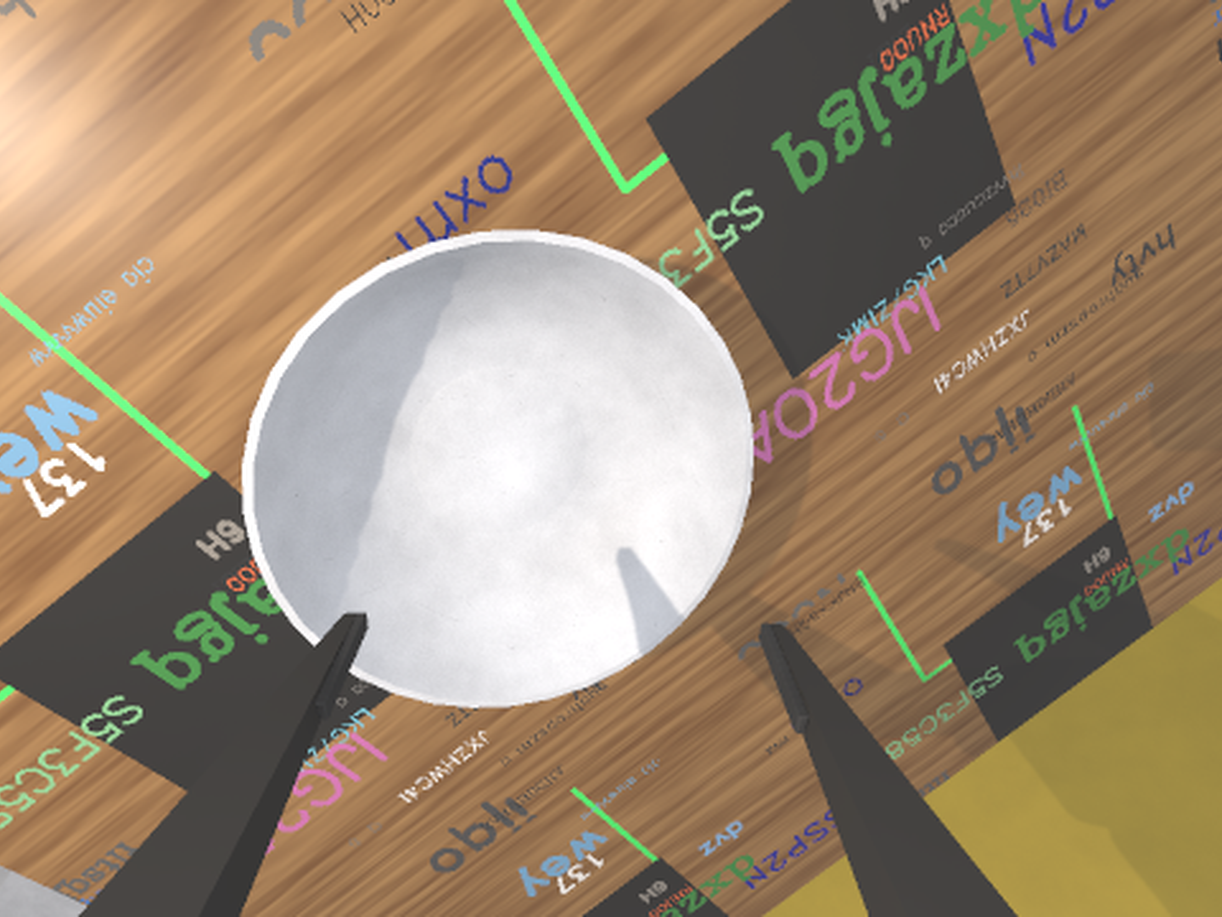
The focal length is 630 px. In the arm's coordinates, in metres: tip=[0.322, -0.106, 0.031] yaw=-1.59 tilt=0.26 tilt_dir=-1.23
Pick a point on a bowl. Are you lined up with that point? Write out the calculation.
Bowl: pixel (500, 467)
Where the gripper would land: (493, 446)
Error right in the picture ≈ 0.002 m
Error up in the picture ≈ -0.009 m
Picture right, in the arm's axes = (cos(yaw), sin(yaw)) = (cos(-1.59), sin(-1.59)) = (-0.019, -1.000)
Picture up, in the arm's axes = (-sin(yaw), cos(yaw)) = (1.000, -0.019)
Move = error right × picture right + error up × picture up = 0.002 × (-0.019, -1.000) + (-0.009) × (1.000, -0.019) = (-0.009, -0.002) m
Target = tip + move = (0.322, -0.106) + (-0.009, -0.002) = (0.313, -0.108) m
Length of the move = √((-0.009)² + (-0.002)²) = 0.009 m
Lined up (within 0.02 m)? 0.009 < 0.02, so yes
